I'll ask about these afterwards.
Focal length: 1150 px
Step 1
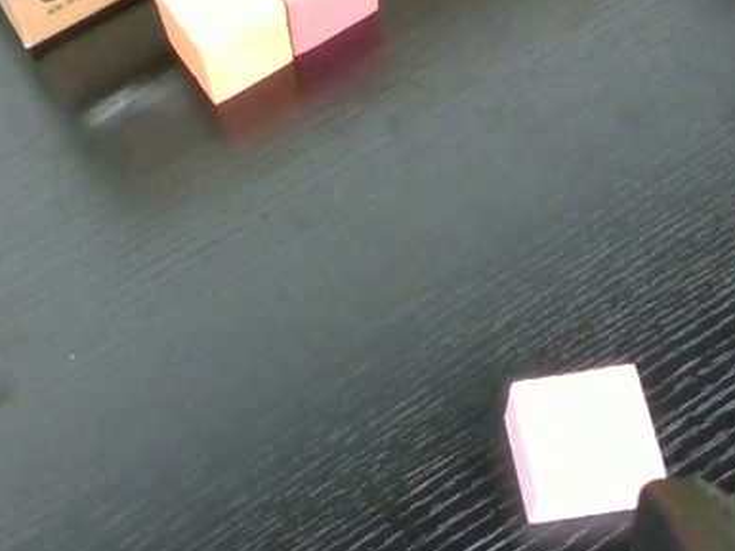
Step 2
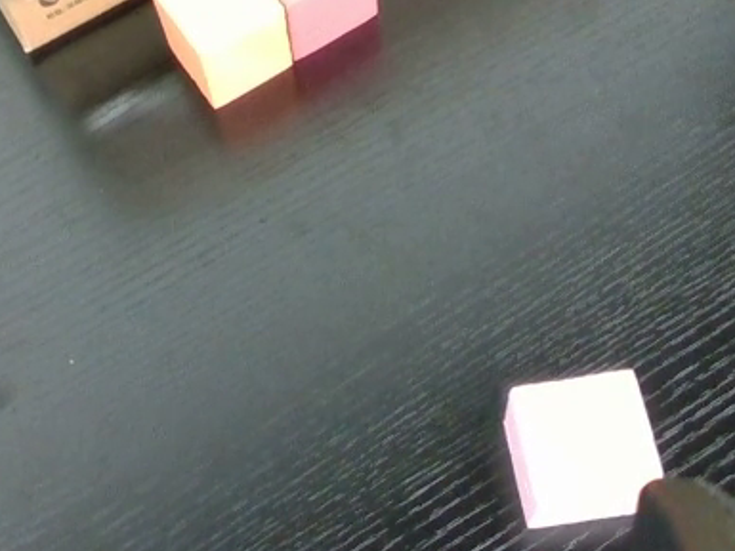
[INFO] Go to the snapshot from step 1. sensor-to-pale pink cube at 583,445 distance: 33.6 centimeters.
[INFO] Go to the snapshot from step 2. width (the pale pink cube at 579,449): 4.8 centimeters.
